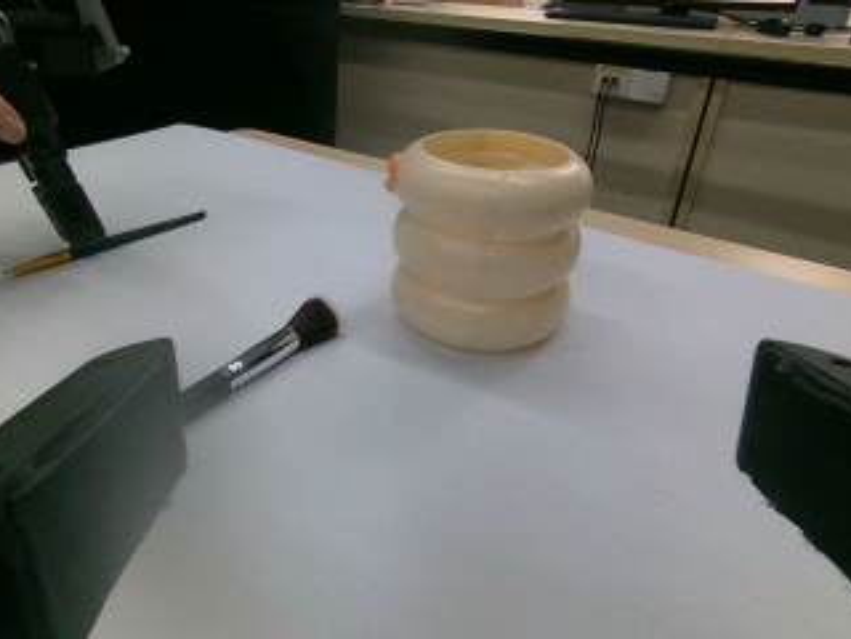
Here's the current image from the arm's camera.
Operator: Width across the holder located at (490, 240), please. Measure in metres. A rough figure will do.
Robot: roughly 0.10 m
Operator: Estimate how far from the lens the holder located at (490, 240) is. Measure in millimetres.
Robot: roughly 278 mm
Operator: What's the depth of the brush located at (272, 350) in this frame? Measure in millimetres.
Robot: roughly 293 mm
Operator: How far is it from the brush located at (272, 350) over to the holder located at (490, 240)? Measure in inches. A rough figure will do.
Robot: roughly 5 in
